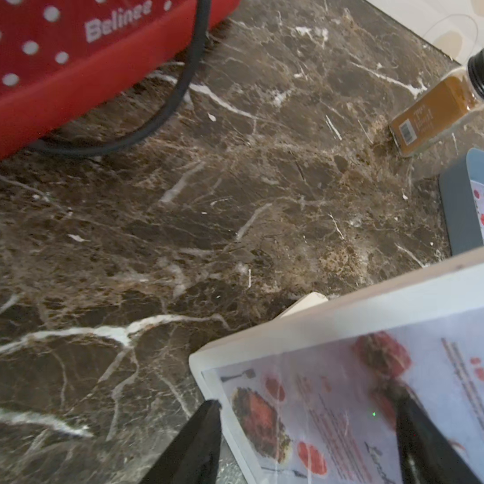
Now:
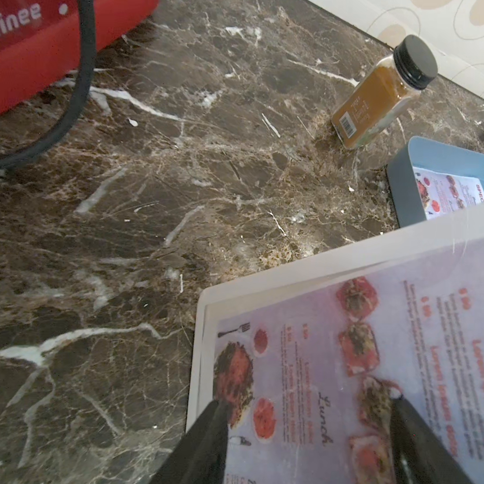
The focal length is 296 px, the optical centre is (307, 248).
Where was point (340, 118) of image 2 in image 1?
[399, 124]
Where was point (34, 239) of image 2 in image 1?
[124, 224]
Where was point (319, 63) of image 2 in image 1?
[379, 68]
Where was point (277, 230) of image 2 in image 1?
[336, 232]
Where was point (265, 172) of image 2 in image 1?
[327, 175]
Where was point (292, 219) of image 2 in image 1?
[350, 223]
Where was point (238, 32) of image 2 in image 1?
[307, 32]
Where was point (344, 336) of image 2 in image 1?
moved
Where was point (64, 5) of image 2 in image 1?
[169, 2]
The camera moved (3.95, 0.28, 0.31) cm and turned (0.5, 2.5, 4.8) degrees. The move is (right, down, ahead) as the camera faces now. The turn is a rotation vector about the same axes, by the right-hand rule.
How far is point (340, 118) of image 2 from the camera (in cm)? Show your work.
Same point in image 1: (399, 124)
Lens distortion: small, but non-square pixels can throw off triangulation
Estimated depth ≈ 32.1 cm
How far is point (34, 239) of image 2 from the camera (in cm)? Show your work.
Same point in image 1: (124, 224)
Lens distortion: small
Corrected for the turn = (124, 224) rotated by (-0.5, -2.5, -4.8) degrees = (104, 242)
Shift in x = 104 - 34 = 70 px
Pixels from centre = 104 - 307 = -203 px
Depth = (focal length * move right - pixels from centre * move ahead) / shift = (296 * 3.95 - (-203) * 0.31) / 70 = (1169.2 - (-62.93)) / 70 = 1232.13 / 70 = 17.6 cm
